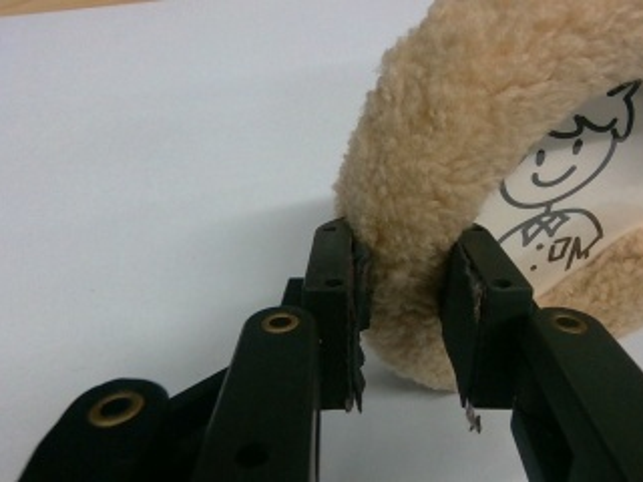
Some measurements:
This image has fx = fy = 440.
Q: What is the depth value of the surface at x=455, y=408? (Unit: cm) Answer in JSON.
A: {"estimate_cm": 15}
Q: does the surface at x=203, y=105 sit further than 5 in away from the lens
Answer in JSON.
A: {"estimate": true}
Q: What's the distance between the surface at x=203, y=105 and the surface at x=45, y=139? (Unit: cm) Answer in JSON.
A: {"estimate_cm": 8}
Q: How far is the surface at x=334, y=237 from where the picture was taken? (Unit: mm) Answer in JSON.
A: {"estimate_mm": 95}
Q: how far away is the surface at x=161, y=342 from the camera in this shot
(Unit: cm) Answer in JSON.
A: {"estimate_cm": 16}
